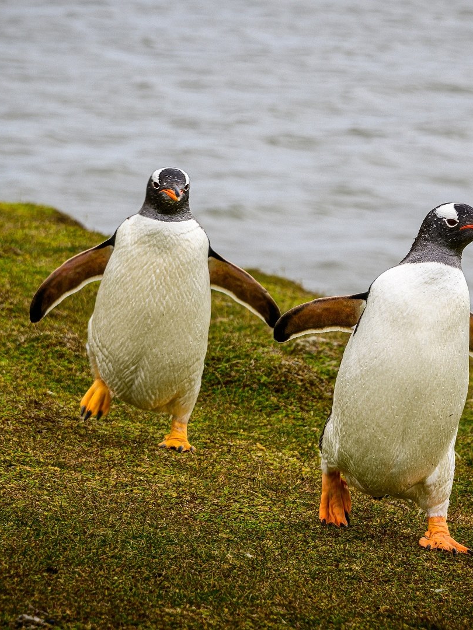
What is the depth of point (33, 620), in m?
7.172
